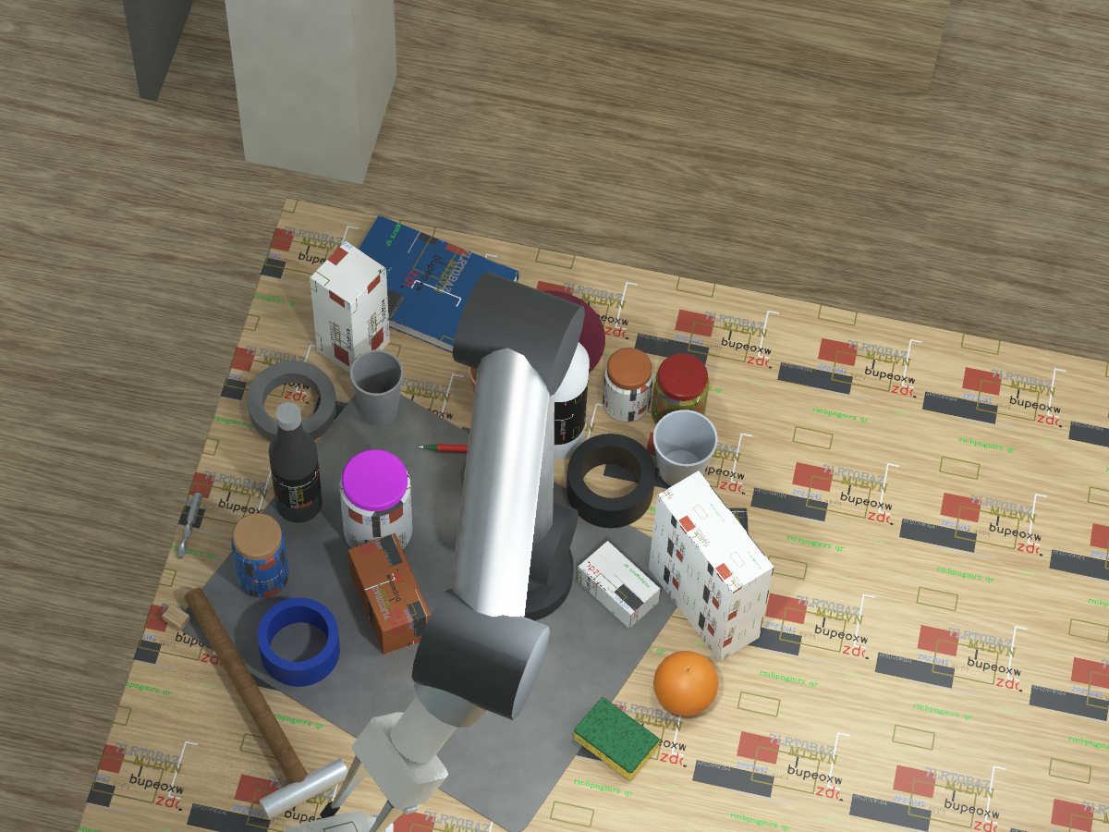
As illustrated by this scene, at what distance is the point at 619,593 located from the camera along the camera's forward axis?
3411 mm

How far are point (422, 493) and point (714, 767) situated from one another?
0.525m

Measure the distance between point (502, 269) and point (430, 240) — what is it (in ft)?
0.353

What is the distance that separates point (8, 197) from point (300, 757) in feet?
5.822

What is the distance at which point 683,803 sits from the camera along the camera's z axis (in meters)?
3.322

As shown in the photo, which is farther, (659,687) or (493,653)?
(659,687)

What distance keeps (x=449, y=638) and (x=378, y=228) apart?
42.08 inches

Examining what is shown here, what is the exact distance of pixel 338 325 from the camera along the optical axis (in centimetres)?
352.1

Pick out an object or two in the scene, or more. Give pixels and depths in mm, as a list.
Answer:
- box (710, 566): 3265 mm
- sponge (615, 738): 3330 mm

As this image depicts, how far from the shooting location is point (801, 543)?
137.91 inches

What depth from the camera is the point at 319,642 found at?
341.4 cm

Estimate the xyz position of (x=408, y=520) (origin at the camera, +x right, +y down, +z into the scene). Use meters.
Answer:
(-0.183, 0.132, 3.437)

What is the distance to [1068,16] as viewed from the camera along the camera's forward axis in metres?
5.042

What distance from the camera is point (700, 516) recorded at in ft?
10.794

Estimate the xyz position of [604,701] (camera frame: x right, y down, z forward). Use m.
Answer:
(0.062, 0.350, 3.354)

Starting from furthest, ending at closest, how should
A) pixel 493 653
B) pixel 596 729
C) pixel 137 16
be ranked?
pixel 137 16
pixel 596 729
pixel 493 653

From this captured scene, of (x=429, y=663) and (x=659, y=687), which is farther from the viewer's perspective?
(x=659, y=687)

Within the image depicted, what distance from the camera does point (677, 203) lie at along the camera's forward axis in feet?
15.792
